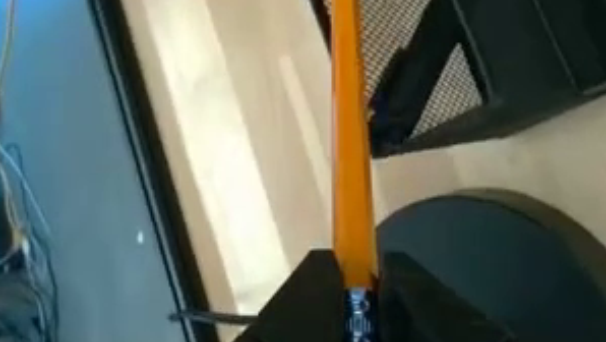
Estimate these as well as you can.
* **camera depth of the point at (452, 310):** 3.2 in
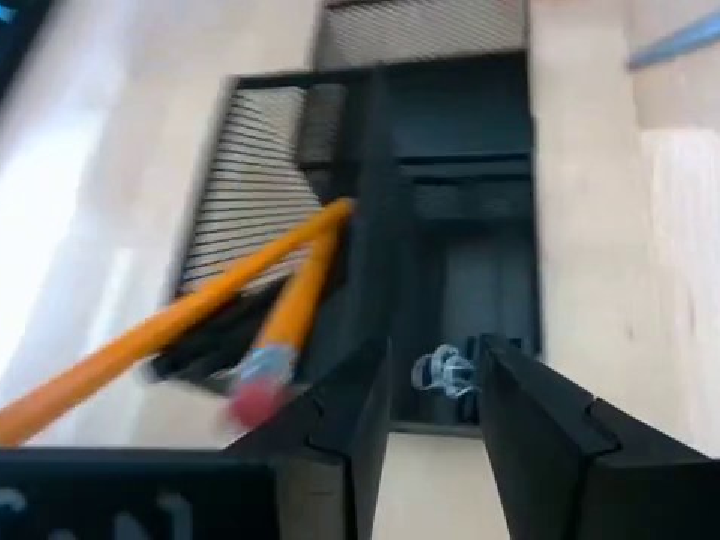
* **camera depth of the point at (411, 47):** 10.7 in
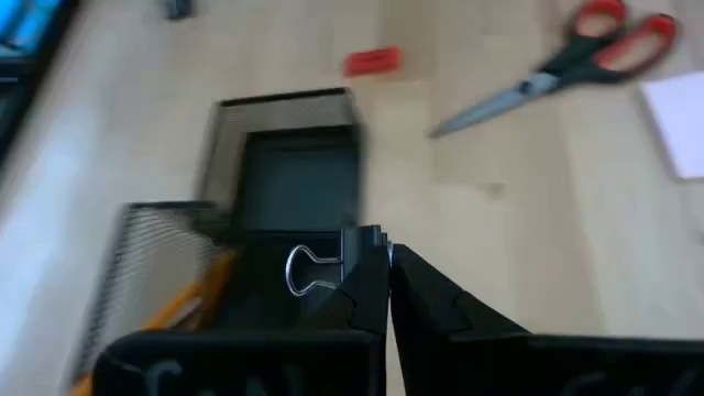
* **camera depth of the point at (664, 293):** 8.1 in
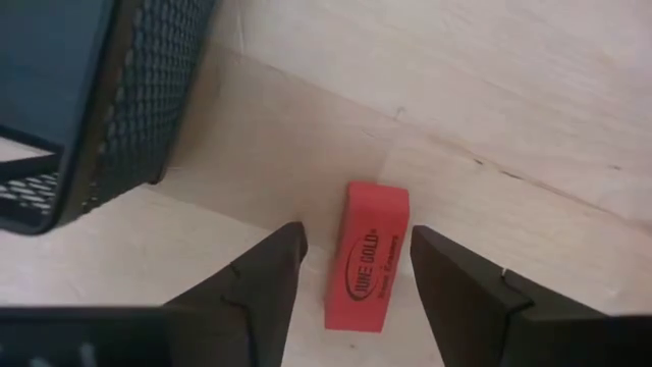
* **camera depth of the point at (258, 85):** 3.4 in
